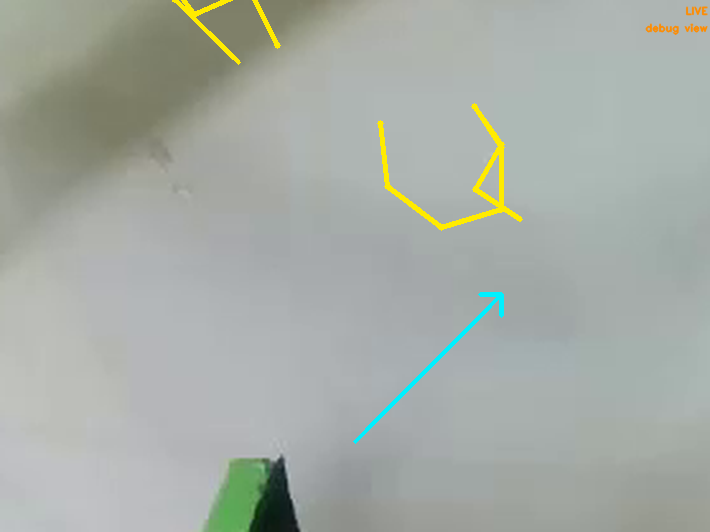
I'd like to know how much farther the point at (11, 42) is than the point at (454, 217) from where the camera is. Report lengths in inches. 1.9
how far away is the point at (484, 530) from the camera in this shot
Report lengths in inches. 9.2
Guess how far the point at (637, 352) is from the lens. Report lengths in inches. 8.8
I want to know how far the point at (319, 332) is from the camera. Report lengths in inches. 9.8
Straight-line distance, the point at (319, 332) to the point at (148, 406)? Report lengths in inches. 2.3
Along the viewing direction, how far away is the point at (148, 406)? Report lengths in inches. 10.4
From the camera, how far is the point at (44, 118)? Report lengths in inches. 11.1
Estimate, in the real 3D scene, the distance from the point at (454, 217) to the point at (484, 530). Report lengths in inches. 3.2
